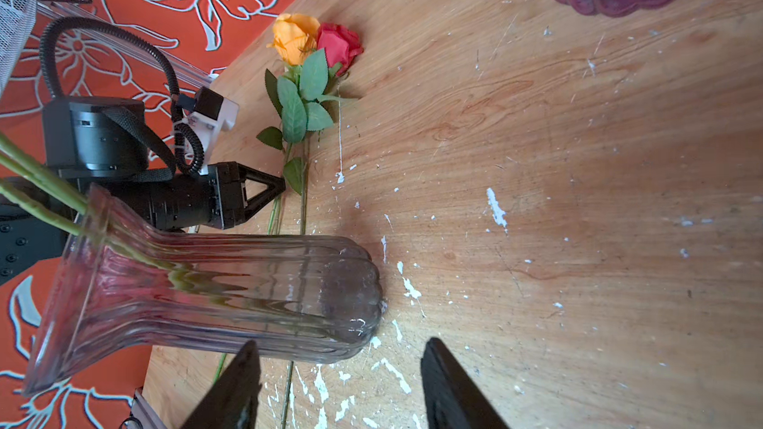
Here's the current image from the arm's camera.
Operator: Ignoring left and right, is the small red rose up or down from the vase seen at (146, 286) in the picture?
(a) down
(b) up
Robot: (b) up
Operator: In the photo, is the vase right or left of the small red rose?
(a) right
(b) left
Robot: (b) left
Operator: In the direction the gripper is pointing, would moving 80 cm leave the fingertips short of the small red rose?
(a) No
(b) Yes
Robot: (a) No
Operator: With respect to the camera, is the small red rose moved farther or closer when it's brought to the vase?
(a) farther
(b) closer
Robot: (b) closer
